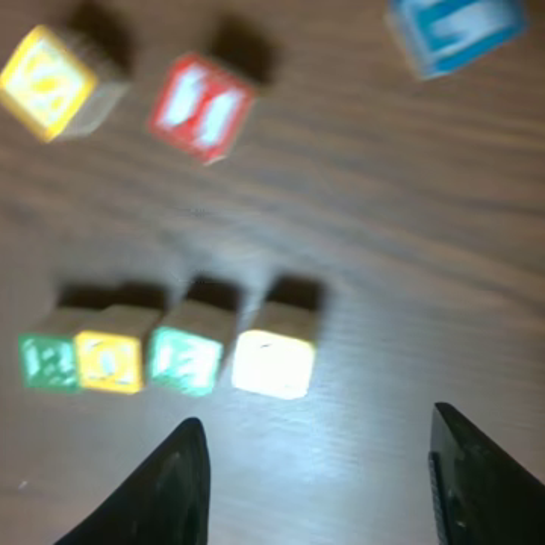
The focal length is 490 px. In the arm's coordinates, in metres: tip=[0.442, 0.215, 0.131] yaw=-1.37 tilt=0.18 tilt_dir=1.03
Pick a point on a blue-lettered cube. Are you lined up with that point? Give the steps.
Blue-lettered cube: pixel (448, 31)
Spot straight below the gripper: (345, 254)
Offset right in the picture ≈ 0.034 m
Offset up in the picture ≈ 0.088 m
Picture right, in the arm's axes = (cos(yaw), sin(yaw)) = (cos(-1.37), sin(-1.37)) = (0.199, -0.980)
Picture up, in the arm's axes = (-sin(yaw), cos(yaw)) = (0.980, 0.199)
Move = offset right * picture right + offset up * picture up = 0.034 * (0.199, -0.980) + 0.088 * (0.980, 0.199) = (0.093, -0.016) m
Target = tip + move = (0.442, 0.215) + (0.093, -0.016) = (0.535, 0.199) m
Distance to move = sqrt(0.093^2 + (-0.016)^2) = 0.094 m
Lined up (within 0.02 m)? 0.094 >= 0.02, so no
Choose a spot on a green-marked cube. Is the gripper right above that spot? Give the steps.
Green-marked cube: pixel (185, 355)
Spot straight below the gripper: (345, 254)
Offset right in the picture ≈ -0.069 m
Offset up in the picture ≈ -0.041 m
Picture right, in the arm's axes = (cos(yaw), sin(yaw)) = (cos(-1.37), sin(-1.37)) = (0.199, -0.980)
Picture up, in the arm's axes = (-sin(yaw), cos(yaw)) = (0.980, 0.199)
Move = offset right * picture right + offset up * picture up = -0.069 * (0.199, -0.980) + (-0.041) * (0.980, 0.199) = (-0.054, 0.059) m
Target = tip + move = (0.442, 0.215) + (-0.054, 0.059) = (0.388, 0.274) m
Distance to move = sqrt((-0.054)^2 + 0.059^2) = 0.080 m
Lined up (within 0.02 m)? 0.080 >= 0.02, so no
